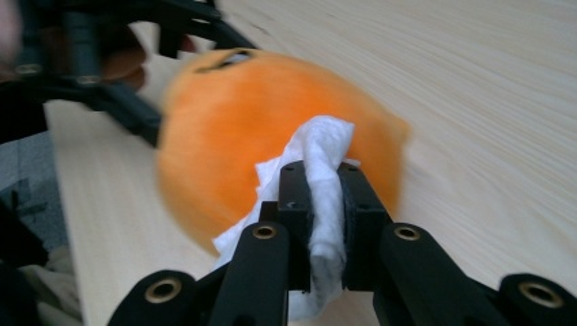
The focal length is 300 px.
Q1. Depth of point [283, 48] from the viewer?
A1. Somewhere near 339 millimetres.

Q2. what depth is the crumpled white wipe at [323, 146] at
A2. About 99 millimetres from the camera.

Q3. Compared with point [261, 56], is point [324, 235] closer to the camera?
A3. Yes

Q4. If you measured straight from the crumpled white wipe at [323, 146] to point [283, 48] with a ruler, what would you get?
A4. Around 272 millimetres.

Q5. the depth at point [415, 247]?
A5. I'd estimate 62 millimetres.

Q6. Is point [102, 98] or is point [487, 59] the farther one from the camera?
A6. I think point [487, 59].

Q7. Tell me the distance between point [349, 165] and point [261, 56].
A7. I'd say 77 millimetres.

Q8. How far into the scene is point [349, 165], counting from the camera?
A8. Point [349, 165] sits about 99 millimetres away.

